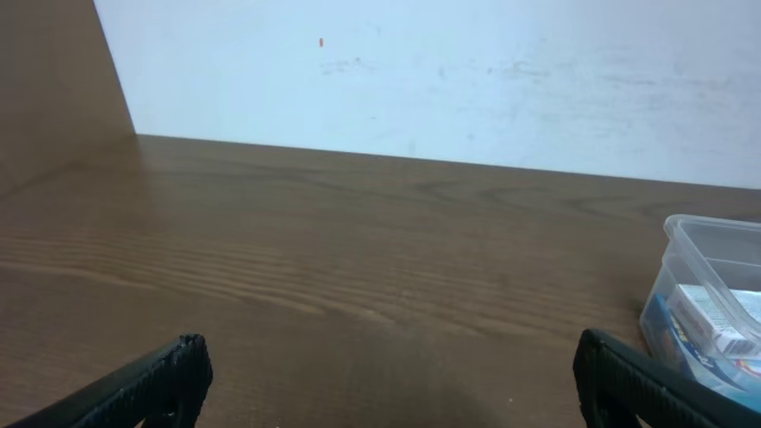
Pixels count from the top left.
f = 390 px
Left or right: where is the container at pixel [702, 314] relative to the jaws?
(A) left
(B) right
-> (B) right
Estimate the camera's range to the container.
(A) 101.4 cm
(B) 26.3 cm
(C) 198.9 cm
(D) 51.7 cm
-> (B) 26.3 cm
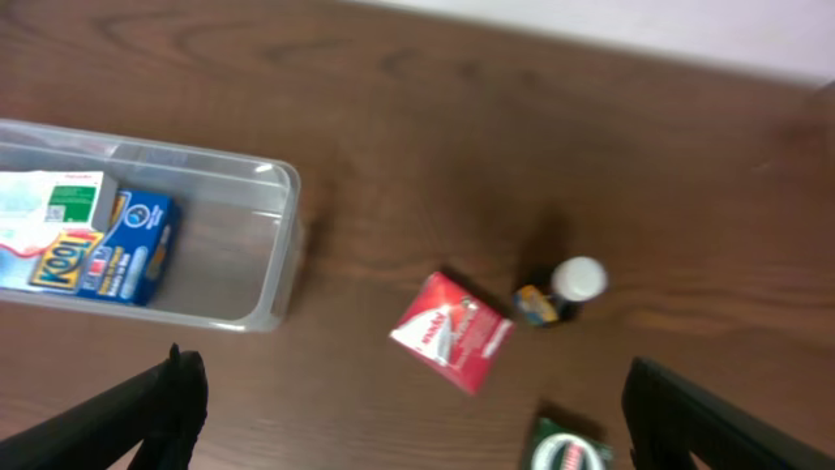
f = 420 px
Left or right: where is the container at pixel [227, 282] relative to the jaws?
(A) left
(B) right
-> (A) left
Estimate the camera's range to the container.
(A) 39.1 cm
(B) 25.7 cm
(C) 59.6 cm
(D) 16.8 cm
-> (A) 39.1 cm
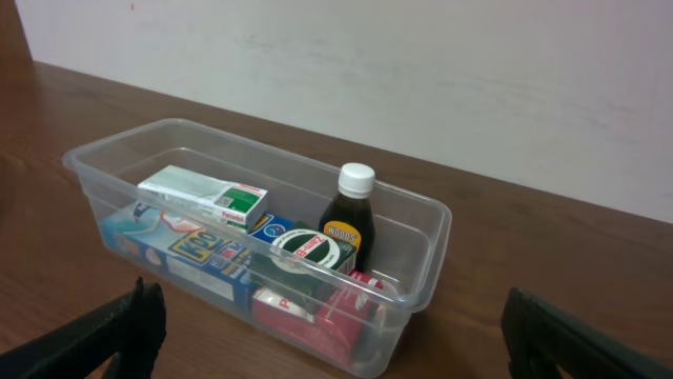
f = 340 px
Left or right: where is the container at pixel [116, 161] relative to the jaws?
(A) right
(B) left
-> (B) left
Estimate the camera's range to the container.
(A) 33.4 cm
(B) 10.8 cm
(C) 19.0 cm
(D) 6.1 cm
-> (A) 33.4 cm
